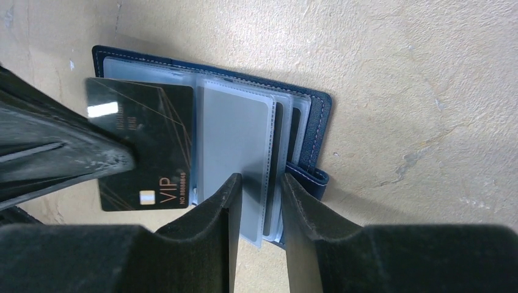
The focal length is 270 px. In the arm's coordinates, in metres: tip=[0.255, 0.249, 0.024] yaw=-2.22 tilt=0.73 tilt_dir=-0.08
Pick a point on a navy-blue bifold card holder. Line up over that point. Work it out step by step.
Navy-blue bifold card holder: at (261, 116)
Spot straight below the gripper: (261, 177)
Gap right in the picture ≈ 0.001 m
Gap up in the picture ≈ 0.035 m
Picture right, in the arm's axes = (cos(yaw), sin(yaw)) = (cos(-2.22), sin(-2.22)) = (-0.605, -0.797)
Picture up, in the arm's axes = (-sin(yaw), cos(yaw)) = (0.797, -0.605)
Move = gap right · picture right + gap up · picture up = 0.001 · (-0.605, -0.797) + 0.035 · (0.797, -0.605) = (0.027, -0.022) m
New position = tip + move = (0.255, 0.249) + (0.027, -0.022) = (0.282, 0.227) m
Distance to move = √(0.027² + (-0.022)²) = 0.035 m
Lined up before the move (within 0.02 m)? 0.035 ≥ 0.02, so no
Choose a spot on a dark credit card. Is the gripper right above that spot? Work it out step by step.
Dark credit card: at (141, 110)
Spot straight below the gripper: (261, 177)
Gap right in the picture ≈ -0.064 m
Gap up in the picture ≈ 0.037 m
Picture right, in the arm's axes = (cos(yaw), sin(yaw)) = (cos(-2.22), sin(-2.22)) = (-0.605, -0.797)
Picture up, in the arm's axes = (-sin(yaw), cos(yaw)) = (0.797, -0.605)
Move = gap right · picture right + gap up · picture up = -0.064 · (-0.605, -0.797) + 0.037 · (0.797, -0.605) = (0.068, 0.029) m
New position = tip + move = (0.255, 0.249) + (0.068, 0.029) = (0.323, 0.278) m
Distance to move = √(0.068² + 0.029²) = 0.074 m
Lined up (within 0.02 m)? 0.074 ≥ 0.02, so no
